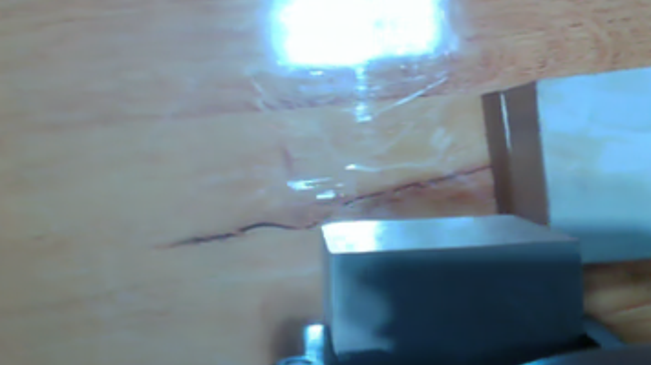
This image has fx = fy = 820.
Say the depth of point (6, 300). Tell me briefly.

Close to 39.1 centimetres.

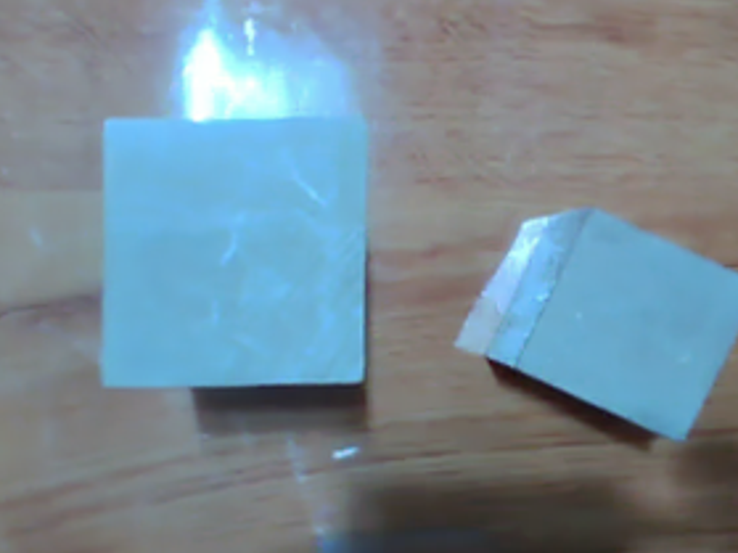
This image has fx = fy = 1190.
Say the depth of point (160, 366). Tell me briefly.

Close to 25.7 centimetres.

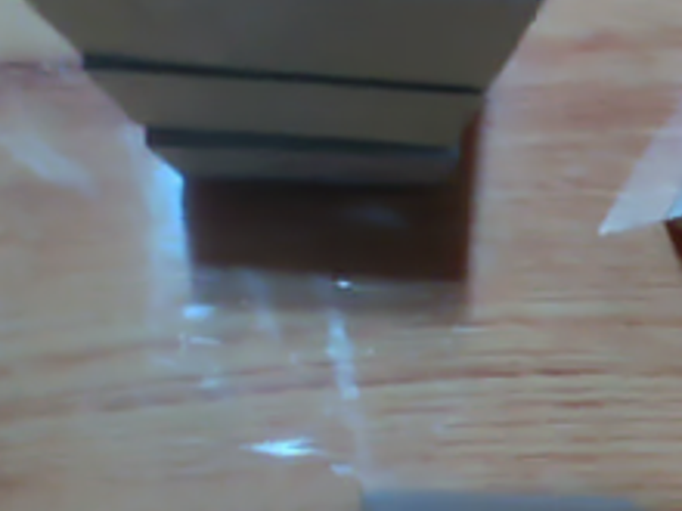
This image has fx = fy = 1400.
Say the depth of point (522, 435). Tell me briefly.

Close to 31.7 centimetres.

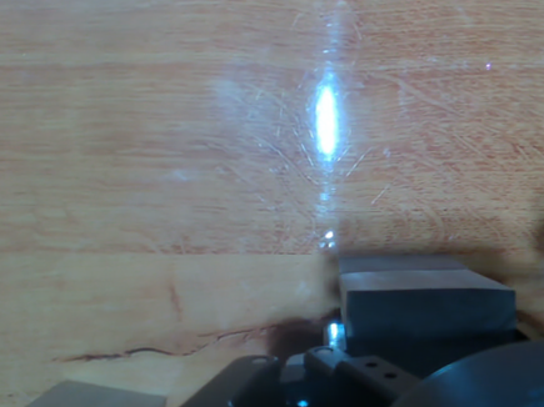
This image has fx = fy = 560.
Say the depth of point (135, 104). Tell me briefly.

Close to 31.7 centimetres.

